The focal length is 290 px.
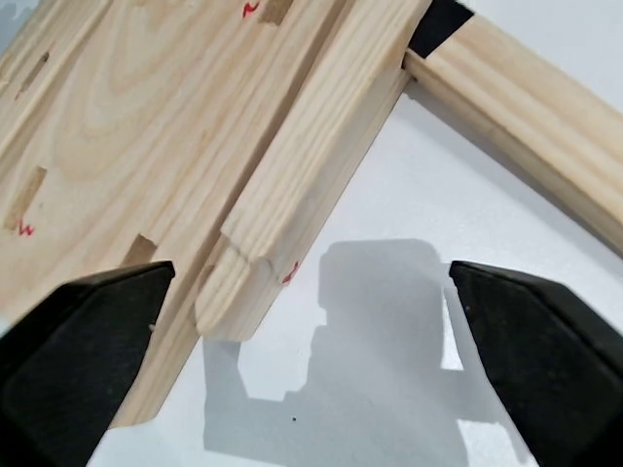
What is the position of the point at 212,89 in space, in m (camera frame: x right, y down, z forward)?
(-0.043, -0.071, 0.129)

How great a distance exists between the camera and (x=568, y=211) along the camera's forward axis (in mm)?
100

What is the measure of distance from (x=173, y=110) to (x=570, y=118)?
154mm

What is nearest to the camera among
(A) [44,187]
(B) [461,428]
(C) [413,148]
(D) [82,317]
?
(D) [82,317]

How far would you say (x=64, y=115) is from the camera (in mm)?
162

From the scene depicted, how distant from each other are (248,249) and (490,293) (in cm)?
7.3

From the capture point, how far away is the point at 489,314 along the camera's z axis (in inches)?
3.15

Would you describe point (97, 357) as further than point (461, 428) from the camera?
No

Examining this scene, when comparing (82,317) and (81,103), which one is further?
(81,103)

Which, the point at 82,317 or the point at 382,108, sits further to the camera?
the point at 382,108

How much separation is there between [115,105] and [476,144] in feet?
0.556

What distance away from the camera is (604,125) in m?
0.093

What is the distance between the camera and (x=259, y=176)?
0.104m

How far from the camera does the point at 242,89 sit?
4.84 inches

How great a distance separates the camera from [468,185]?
0.113m

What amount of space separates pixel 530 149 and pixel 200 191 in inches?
4.76

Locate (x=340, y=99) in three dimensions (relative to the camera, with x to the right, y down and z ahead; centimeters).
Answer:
(1.0, -5.1, 10.0)

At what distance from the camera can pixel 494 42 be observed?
10.7 centimetres

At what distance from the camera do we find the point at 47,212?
0.482ft

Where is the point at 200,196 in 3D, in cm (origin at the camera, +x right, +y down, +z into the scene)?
(-4.5, -2.2, 11.9)

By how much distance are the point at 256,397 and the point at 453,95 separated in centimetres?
14.3

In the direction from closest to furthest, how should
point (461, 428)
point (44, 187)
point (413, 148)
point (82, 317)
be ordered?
1. point (82, 317)
2. point (461, 428)
3. point (413, 148)
4. point (44, 187)

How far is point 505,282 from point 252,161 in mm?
92
